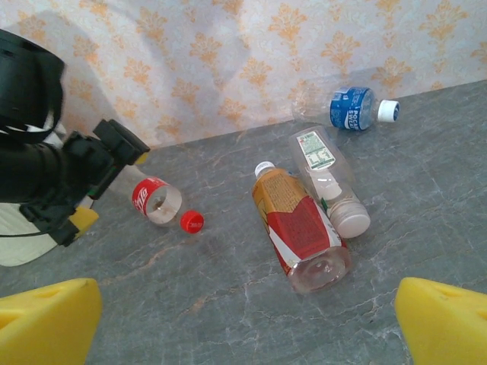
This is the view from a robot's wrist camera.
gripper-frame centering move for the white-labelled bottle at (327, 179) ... Right by 95 millimetres, down by 80 millimetres
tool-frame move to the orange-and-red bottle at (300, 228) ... Right by 54 millimetres, down by 102 millimetres, forward by 179 millimetres
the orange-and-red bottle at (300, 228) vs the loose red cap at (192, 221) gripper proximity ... The orange-and-red bottle
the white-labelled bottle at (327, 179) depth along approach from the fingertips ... 247 millimetres
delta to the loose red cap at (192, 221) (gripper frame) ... Left by 73 millimetres, down by 151 millimetres, forward by 264 millimetres
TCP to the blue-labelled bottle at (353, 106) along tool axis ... 363 millimetres
